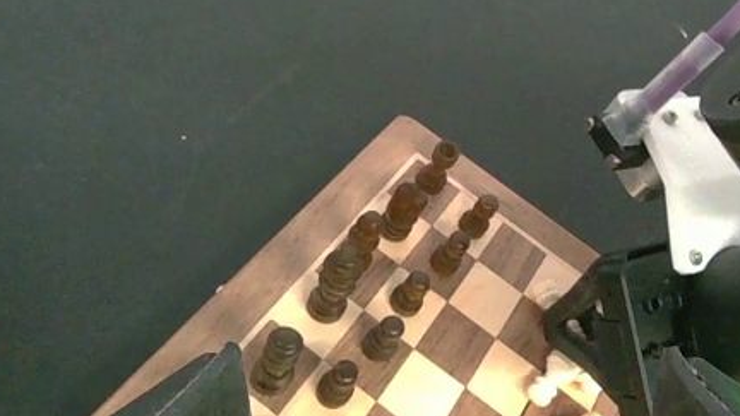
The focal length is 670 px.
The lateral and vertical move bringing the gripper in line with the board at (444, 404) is 0.005 m left and 0.159 m down.
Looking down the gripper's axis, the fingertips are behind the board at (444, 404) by 0.153 m.
